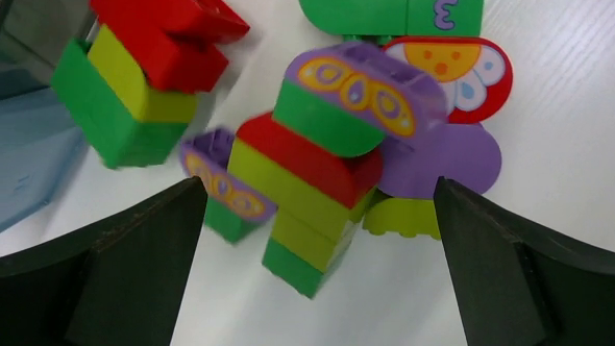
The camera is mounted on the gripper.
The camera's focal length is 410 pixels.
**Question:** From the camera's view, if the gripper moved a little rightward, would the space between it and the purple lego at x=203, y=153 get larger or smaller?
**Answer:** Larger.

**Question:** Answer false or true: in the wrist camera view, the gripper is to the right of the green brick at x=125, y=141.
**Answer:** True.

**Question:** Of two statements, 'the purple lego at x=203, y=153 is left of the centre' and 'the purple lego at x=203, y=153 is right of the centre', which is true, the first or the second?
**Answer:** The first.

